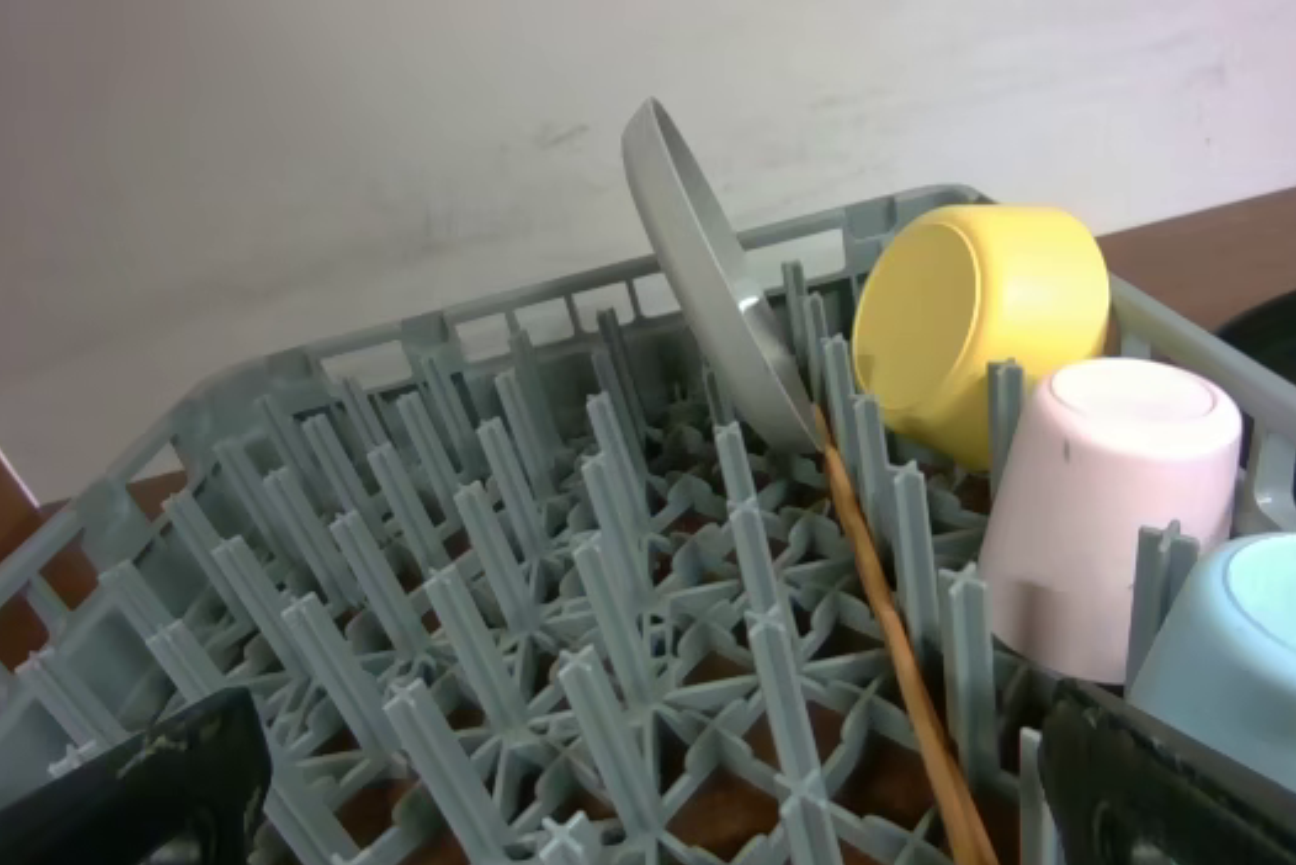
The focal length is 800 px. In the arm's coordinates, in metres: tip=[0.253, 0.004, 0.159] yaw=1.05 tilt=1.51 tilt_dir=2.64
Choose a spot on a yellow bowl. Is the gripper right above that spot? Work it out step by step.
Yellow bowl: at (984, 294)
Spot straight below the gripper: below the image
Gap right in the image ~ 0.115 m
Gap up in the image ~ 0.227 m
Image right, in the arm's axes = (cos(yaw), sin(yaw)) = (cos(1.05), sin(1.05)) = (0.498, 0.867)
Image up, in the arm's axes = (-sin(yaw), cos(yaw)) = (-0.867, 0.498)
Move = gap right * image right + gap up * image up = 0.115 * (0.498, 0.867) + 0.227 * (-0.867, 0.498) = (-0.140, 0.213) m
New position = tip + move = (0.253, 0.004) + (-0.140, 0.213) = (0.113, 0.217) m
Length of the move = sqrt((-0.140)**2 + 0.213**2) = 0.255 m
Lined up (within 0.02 m)? 0.255 >= 0.02, so no
